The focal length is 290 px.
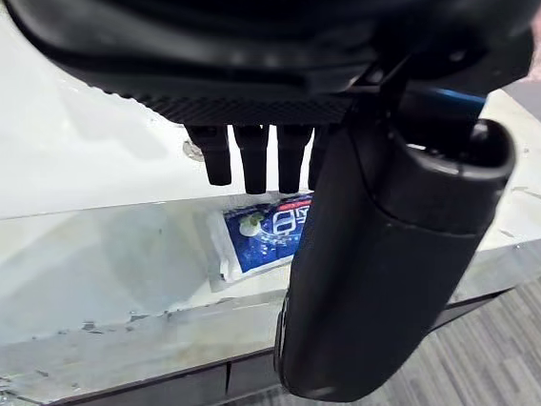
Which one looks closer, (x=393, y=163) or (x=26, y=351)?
(x=393, y=163)

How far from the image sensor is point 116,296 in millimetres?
176

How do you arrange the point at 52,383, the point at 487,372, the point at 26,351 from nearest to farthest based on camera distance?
the point at 26,351 < the point at 52,383 < the point at 487,372

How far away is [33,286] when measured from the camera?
0.581 feet

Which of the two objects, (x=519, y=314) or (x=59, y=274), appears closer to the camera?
(x=59, y=274)

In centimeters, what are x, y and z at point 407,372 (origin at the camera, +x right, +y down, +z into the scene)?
(41.3, 51.1, 82.8)

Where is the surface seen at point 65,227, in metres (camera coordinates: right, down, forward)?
(-0.127, 0.016, 0.195)

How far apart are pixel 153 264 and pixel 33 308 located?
0.209ft

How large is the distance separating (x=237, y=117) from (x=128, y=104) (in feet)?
1.470

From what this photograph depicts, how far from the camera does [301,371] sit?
0.075m

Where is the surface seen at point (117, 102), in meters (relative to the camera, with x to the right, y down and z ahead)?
(-0.217, -0.144, 0.450)

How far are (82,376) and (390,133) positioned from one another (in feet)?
0.852

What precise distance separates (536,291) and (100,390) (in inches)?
55.53

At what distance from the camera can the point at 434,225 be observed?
47 mm

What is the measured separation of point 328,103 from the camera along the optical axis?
61 millimetres

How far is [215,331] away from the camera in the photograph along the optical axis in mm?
212

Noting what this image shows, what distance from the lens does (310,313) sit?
0.066 metres

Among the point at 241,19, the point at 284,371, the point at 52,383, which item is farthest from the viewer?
the point at 52,383

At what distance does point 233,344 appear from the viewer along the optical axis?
24.4 centimetres

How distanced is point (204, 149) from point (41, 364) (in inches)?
6.77

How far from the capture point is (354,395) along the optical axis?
77 mm

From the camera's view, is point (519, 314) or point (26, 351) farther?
point (519, 314)

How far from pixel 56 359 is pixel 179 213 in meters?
0.111
